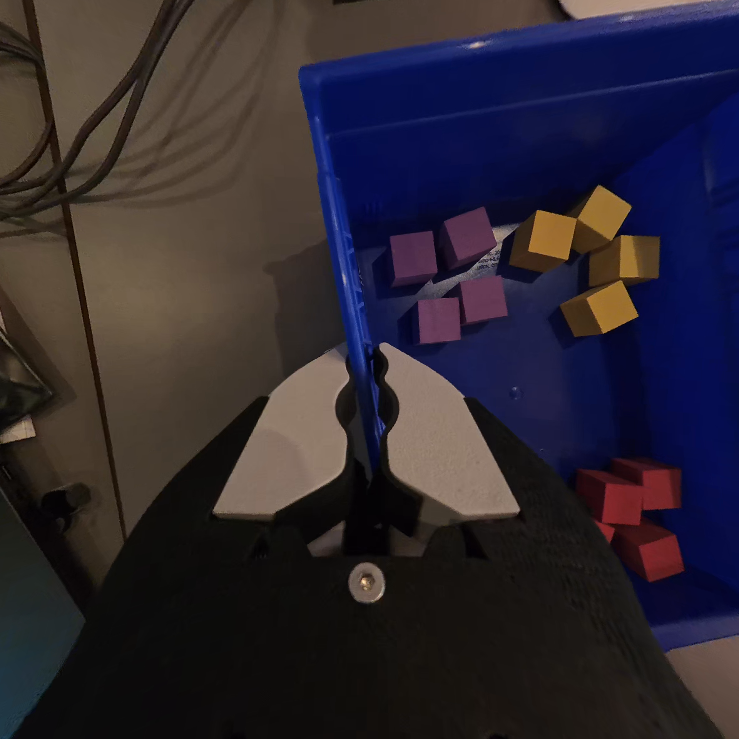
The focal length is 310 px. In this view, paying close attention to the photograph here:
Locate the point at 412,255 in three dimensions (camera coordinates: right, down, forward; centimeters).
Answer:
(2.6, -6.9, 18.7)

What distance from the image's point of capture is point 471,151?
157 mm

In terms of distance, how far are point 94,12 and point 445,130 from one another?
24.5 cm

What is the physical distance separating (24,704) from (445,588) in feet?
1.224

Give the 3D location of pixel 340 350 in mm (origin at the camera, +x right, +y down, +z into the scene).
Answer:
(-11, -7, 118)

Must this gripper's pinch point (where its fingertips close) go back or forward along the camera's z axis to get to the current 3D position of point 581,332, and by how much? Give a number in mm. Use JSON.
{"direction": "forward", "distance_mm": 62}

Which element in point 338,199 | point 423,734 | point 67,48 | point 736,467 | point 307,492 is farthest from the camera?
point 67,48

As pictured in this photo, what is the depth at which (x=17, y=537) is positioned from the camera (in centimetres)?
21.3

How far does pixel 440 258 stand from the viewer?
207 mm

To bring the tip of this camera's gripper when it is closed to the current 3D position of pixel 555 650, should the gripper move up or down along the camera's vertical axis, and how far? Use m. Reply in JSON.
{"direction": "down", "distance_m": 0.048}

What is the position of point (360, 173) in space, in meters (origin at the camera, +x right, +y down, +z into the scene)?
(-0.005, -0.100, 0.158)

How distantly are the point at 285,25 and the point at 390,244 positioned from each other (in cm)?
16.3

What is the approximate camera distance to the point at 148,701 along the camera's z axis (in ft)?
0.127

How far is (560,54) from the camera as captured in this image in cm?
11.6

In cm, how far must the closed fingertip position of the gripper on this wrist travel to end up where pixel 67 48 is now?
27.6

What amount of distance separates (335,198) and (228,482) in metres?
0.101

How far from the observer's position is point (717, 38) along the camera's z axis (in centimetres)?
11.9

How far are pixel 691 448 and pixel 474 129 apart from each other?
0.740 ft

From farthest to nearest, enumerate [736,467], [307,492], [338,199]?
[736,467]
[338,199]
[307,492]

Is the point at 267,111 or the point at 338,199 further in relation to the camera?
the point at 267,111

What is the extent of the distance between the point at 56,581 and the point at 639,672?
327 millimetres

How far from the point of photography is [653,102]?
0.146m

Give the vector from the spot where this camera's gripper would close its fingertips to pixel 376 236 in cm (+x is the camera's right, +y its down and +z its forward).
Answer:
(0.5, -7.9, 6.3)

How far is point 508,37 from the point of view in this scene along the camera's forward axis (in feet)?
0.359

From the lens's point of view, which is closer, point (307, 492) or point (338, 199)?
point (307, 492)

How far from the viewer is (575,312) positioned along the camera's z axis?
0.659 feet
